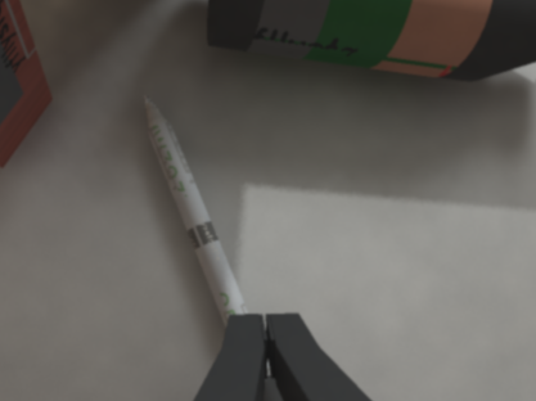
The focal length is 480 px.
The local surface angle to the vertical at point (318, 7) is 38°.
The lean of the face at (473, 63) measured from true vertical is 9°.
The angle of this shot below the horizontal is 68°.
